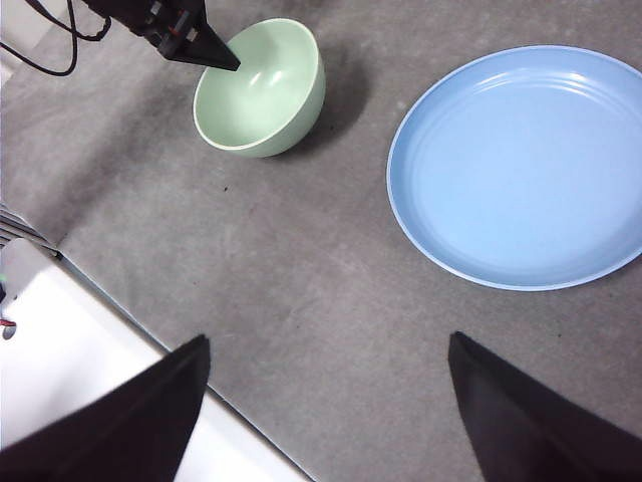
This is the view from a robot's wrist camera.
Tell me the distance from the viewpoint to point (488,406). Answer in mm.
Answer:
97
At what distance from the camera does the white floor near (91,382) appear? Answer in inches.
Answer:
16.6
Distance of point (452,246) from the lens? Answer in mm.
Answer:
345
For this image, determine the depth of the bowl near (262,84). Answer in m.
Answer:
0.466
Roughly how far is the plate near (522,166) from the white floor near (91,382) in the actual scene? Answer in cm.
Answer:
42.1
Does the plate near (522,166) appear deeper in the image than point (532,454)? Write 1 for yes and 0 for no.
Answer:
1
